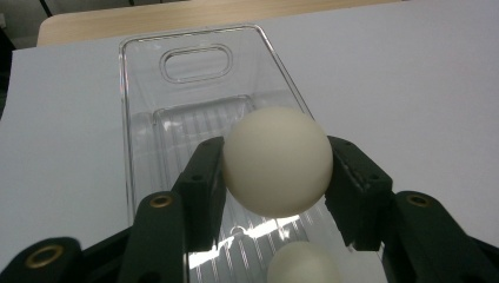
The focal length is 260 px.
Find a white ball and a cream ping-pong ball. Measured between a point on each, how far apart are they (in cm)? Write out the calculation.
White ball: at (301, 263), depth ≈ 13.1 cm
Cream ping-pong ball: at (278, 151), depth ≈ 7.2 cm
Gap in the image plane ≈ 6.3 cm
Depth gap = 13.1 - 7.2 = 5.9 cm
Distance = √(gap in the image plane² + depth gap²) = √(6.3² + 5.9²) = 8.6 cm
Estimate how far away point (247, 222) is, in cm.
18.4
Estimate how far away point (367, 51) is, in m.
0.300
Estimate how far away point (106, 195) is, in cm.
19.0
